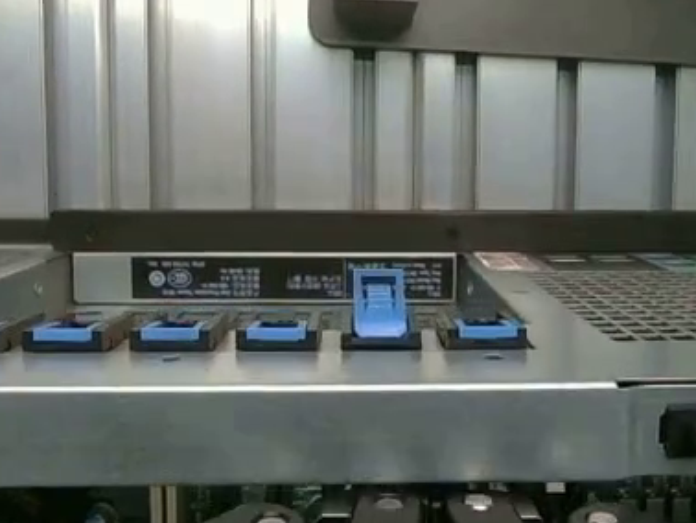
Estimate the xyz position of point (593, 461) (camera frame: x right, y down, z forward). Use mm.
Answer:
(41, 33, 122)

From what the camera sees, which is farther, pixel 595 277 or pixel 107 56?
pixel 107 56

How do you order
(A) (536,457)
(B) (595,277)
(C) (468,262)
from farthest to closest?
(C) (468,262), (B) (595,277), (A) (536,457)

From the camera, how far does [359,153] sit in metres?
0.28

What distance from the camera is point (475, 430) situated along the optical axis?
0.12 m

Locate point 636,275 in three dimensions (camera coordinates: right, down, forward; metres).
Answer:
(0.091, 0.004, 0.225)

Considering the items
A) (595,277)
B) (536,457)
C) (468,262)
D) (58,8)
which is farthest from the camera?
(58,8)

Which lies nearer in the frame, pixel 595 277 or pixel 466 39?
pixel 595 277

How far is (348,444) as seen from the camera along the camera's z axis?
0.12 meters

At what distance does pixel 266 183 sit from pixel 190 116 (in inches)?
1.53

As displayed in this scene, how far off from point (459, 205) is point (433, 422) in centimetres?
17.0

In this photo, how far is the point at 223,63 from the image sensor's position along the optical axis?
0.908 feet

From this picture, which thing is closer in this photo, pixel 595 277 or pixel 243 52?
pixel 595 277

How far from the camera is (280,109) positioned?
0.914 ft

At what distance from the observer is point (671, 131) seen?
278 mm

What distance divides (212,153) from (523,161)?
12.1 centimetres

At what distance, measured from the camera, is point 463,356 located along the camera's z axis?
0.14 meters

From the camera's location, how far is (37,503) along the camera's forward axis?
0.710 ft

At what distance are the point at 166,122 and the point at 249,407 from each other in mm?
184

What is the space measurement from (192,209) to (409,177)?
3.35 inches

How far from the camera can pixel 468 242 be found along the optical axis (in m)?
0.27

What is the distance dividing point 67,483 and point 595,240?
0.674ft

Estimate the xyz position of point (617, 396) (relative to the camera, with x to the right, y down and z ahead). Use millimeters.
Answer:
(45, 23, 121)
